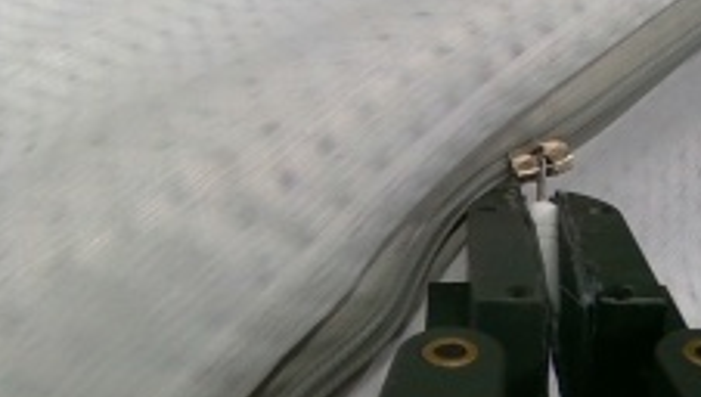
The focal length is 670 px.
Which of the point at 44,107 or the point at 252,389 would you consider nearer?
the point at 252,389

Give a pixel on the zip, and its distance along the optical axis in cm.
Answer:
[683, 29], 12.2 cm

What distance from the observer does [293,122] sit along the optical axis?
11.5cm

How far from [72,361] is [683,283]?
129mm

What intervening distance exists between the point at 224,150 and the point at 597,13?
0.068 m

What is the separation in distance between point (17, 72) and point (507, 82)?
105 millimetres

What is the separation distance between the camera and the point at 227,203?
0.366ft

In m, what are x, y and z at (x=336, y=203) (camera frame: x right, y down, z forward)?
(-0.002, 0.001, 0.108)

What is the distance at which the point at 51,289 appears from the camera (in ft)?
0.378

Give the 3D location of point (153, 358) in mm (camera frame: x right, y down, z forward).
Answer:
(-30, 25, 109)

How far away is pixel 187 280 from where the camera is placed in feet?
0.361

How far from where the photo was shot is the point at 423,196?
4.02 inches

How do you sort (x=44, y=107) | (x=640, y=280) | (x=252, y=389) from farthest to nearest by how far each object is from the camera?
(x=44, y=107)
(x=252, y=389)
(x=640, y=280)

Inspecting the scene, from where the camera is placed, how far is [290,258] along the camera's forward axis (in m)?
0.107

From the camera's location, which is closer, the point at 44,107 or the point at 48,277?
the point at 48,277

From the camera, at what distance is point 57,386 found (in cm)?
11.2

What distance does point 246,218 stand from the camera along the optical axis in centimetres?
11.0

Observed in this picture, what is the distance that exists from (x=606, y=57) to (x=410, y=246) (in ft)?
0.153
